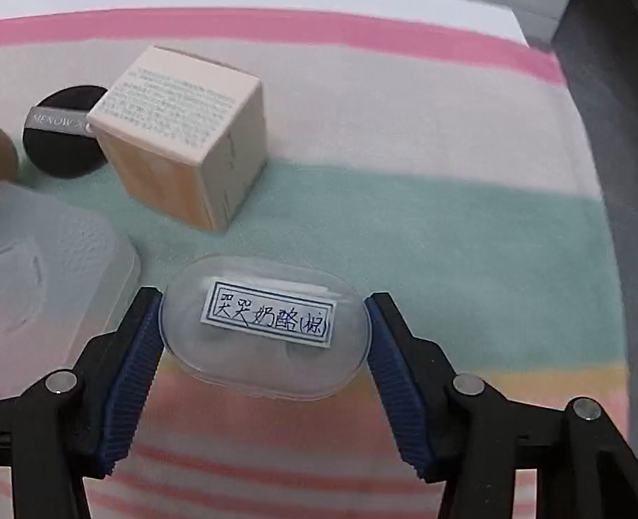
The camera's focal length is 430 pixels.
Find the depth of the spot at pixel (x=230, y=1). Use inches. 8.8 inches.
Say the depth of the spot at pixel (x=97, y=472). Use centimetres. 6.4 centimetres.
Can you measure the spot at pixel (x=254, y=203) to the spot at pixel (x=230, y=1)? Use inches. 5.7 inches.
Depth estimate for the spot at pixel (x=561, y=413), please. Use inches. 3.1 inches.
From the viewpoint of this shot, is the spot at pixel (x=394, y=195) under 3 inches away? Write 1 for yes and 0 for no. 0
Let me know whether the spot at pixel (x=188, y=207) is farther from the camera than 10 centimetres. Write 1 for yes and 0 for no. 1
